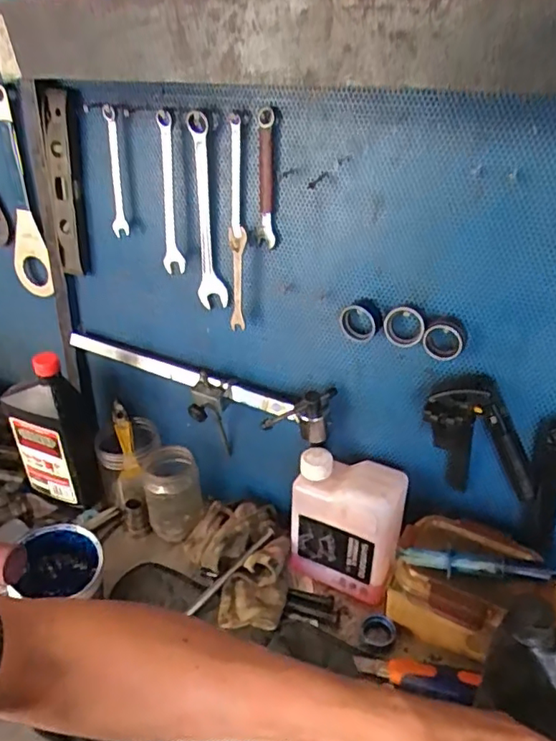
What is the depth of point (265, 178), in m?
0.589
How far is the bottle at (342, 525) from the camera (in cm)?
68.1
